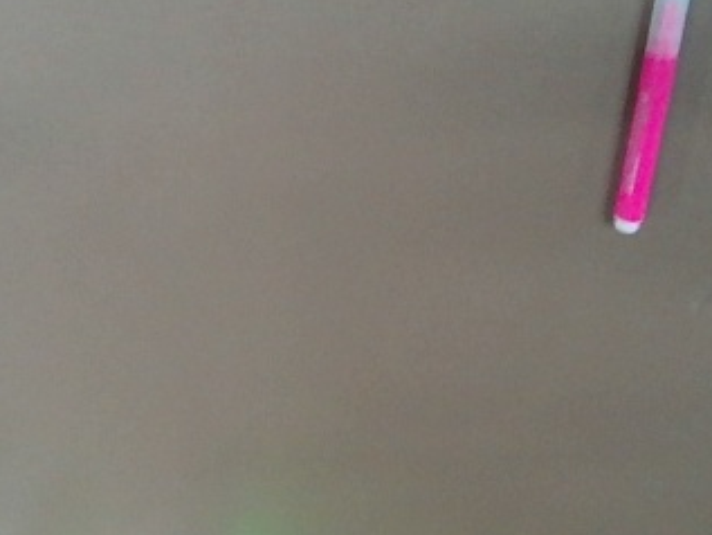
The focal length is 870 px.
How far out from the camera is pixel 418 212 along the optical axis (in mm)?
491

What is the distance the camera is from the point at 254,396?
557 mm

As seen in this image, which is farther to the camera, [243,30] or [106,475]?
[106,475]

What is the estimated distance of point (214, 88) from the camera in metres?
0.448

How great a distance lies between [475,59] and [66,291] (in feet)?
0.885

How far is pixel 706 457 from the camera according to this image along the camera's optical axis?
59.1cm

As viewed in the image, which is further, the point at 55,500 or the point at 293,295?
the point at 55,500

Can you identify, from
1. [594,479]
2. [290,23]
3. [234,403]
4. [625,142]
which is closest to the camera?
[290,23]

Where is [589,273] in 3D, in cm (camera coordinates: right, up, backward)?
(13.1, -0.3, -51.5)

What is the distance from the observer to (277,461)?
0.587 m

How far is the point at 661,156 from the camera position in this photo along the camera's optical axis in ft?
1.570

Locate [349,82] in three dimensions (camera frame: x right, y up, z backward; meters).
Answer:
(-0.004, 0.095, -0.450)

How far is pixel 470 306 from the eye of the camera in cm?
52.5

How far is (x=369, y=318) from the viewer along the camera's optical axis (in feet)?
1.728

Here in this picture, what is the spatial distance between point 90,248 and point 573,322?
28.8 cm

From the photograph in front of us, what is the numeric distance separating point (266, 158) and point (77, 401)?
217 mm

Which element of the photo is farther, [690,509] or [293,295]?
[690,509]

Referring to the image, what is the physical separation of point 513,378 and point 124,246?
251 millimetres

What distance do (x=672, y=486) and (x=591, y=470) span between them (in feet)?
0.184

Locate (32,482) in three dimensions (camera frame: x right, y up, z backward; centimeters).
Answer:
(-23.0, -15.3, -59.4)

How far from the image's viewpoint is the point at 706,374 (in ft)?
1.823

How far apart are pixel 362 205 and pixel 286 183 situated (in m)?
0.044

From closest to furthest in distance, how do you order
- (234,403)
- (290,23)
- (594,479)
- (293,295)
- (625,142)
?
1. (290,23)
2. (625,142)
3. (293,295)
4. (234,403)
5. (594,479)
